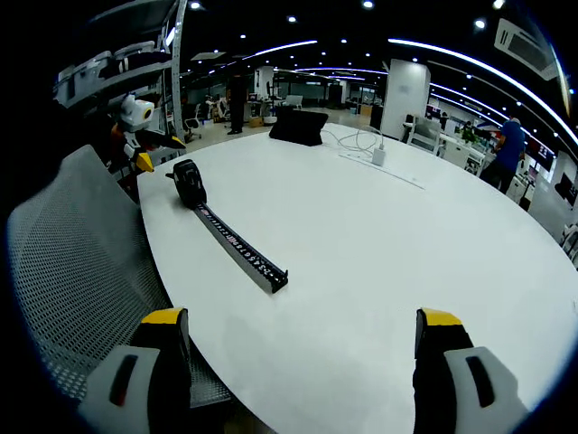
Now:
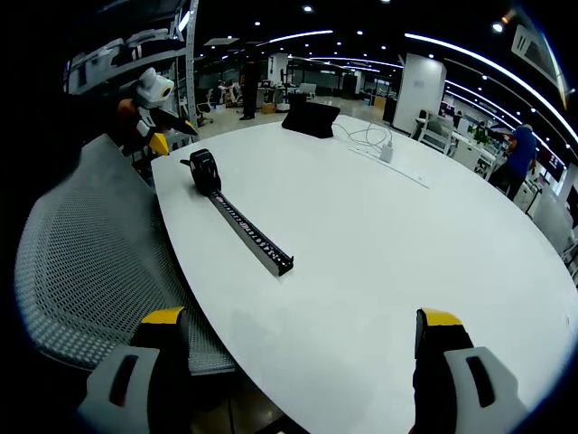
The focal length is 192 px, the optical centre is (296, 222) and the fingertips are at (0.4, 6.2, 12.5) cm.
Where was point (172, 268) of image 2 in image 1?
[158, 287]
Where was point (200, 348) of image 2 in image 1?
[197, 380]
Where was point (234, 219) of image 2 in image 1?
[220, 232]
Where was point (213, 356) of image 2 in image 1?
[209, 387]
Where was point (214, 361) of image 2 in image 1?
[211, 391]
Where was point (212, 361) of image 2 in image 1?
[209, 391]
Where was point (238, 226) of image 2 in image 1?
[225, 240]
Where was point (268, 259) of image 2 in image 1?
[260, 276]
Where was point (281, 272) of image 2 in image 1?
[275, 289]
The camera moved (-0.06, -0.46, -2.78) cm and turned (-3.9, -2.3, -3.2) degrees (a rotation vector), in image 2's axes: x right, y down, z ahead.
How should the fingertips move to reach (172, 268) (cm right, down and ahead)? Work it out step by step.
In image 1: (158, 287)
Lens distortion: too large to triangulate
Depth ≈ 25.6 cm
Right of the camera ≈ -19.8 cm
Down from the camera ≈ 7.3 cm
From the fingertips = (right, down, depth) - fingertips = (-19.8, 7.3, 25.6) - (0.4, 6.2, 12.5) = (-20.2, 1.1, 13.1) cm
If I closed now, would that point be between the fingertips? no
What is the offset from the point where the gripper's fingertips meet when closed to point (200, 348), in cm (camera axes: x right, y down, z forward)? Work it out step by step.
In image 1: (197, 380)
Lens distortion: too large to triangulate
Depth ≈ 15.3 cm
Right of the camera ≈ -10.1 cm
Down from the camera ≈ 13.4 cm
From the fingertips = (right, down, depth) - fingertips = (-10.1, 13.4, 15.3) - (0.4, 6.2, 12.5) = (-10.5, 7.2, 2.8) cm
If I closed now, would that point be between the fingertips? no
